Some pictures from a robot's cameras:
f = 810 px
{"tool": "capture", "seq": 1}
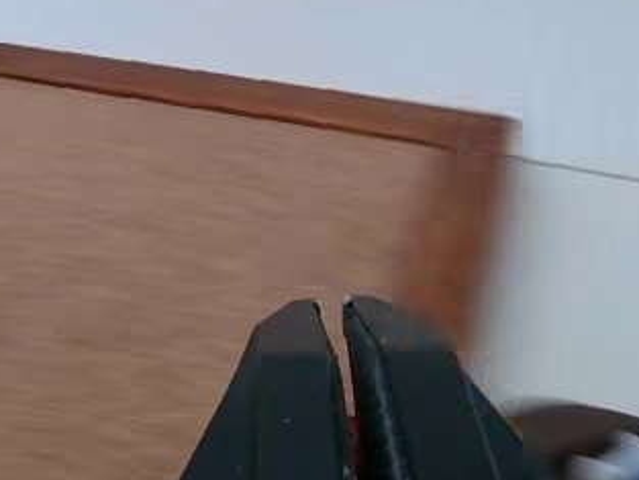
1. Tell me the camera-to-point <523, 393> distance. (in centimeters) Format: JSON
{"value_cm": 16.8}
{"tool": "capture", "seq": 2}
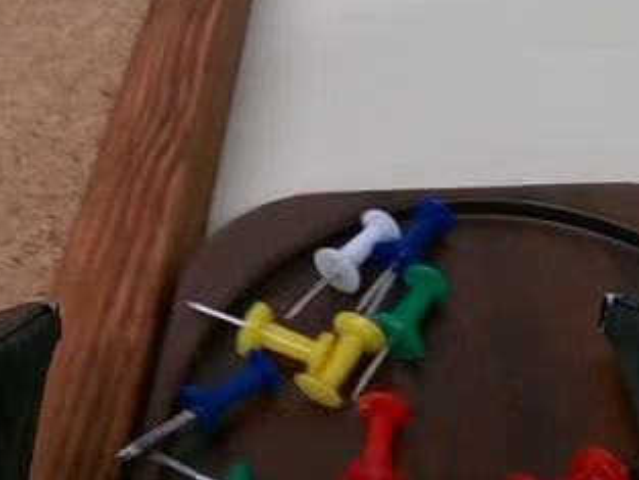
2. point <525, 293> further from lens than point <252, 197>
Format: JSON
{"value": false}
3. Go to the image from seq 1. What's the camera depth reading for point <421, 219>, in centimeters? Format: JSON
{"value_cm": 20.2}
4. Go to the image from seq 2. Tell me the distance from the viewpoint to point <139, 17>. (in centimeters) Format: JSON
{"value_cm": 19.1}
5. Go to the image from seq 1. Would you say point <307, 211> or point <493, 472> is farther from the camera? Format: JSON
{"value": "point <307, 211>"}
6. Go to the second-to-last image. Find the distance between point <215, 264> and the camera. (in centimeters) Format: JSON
{"value_cm": 18.8}
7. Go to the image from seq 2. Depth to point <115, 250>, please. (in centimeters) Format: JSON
{"value_cm": 13.7}
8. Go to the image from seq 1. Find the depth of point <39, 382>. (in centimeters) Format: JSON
{"value_cm": 15.8}
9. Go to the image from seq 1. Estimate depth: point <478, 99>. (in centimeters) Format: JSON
{"value_cm": 26.0}
